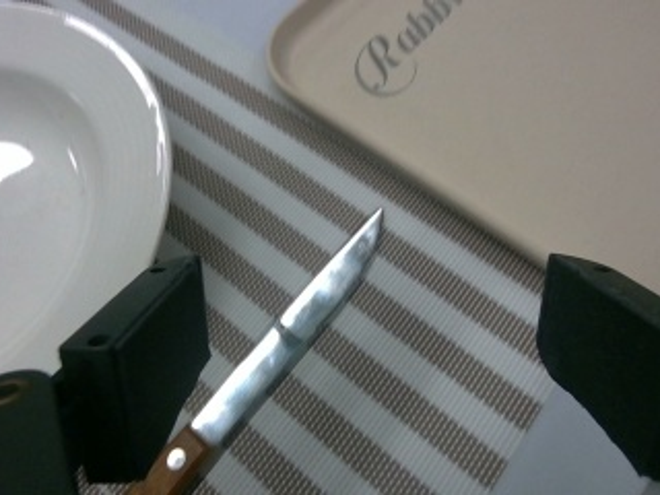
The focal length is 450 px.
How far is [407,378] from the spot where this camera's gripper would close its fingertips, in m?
0.062

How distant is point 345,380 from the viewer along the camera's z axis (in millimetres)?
158

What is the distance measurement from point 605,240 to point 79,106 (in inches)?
8.63

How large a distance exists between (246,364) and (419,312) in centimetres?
6.6

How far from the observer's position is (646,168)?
0.179 m

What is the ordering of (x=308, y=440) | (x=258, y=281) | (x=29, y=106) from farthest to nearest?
1. (x=29, y=106)
2. (x=258, y=281)
3. (x=308, y=440)

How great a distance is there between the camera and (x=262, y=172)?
194 mm

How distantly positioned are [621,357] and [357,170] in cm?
13.4

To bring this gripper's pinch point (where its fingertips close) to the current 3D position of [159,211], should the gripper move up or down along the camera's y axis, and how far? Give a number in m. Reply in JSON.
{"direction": "up", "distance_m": 0.019}

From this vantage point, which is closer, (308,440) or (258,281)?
(308,440)

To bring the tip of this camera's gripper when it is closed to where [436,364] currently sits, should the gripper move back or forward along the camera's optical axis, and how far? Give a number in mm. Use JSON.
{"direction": "forward", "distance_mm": 46}

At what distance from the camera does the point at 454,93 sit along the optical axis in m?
0.200

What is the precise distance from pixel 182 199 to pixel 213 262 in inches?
1.34

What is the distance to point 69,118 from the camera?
193 millimetres

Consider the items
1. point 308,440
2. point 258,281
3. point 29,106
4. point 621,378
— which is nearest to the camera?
point 621,378

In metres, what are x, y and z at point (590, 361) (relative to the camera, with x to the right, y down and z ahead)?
(0.048, 0.021, 0.080)

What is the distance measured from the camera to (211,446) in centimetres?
14.8

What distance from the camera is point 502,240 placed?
171 mm

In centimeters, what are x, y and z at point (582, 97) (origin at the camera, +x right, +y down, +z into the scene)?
(11.1, -6.6, 19.4)

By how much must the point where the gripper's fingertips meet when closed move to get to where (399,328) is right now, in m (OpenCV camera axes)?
(0.013, 0.023, 0.051)

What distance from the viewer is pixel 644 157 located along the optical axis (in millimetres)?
180

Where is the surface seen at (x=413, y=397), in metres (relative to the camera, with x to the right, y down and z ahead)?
(0.029, 0.052, 0.154)

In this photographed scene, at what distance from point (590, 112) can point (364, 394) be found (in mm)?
153

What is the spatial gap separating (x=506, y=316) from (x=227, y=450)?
0.109 metres

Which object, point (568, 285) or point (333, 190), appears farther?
point (333, 190)

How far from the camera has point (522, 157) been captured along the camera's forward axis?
18.5 centimetres

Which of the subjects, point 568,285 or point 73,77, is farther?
point 73,77
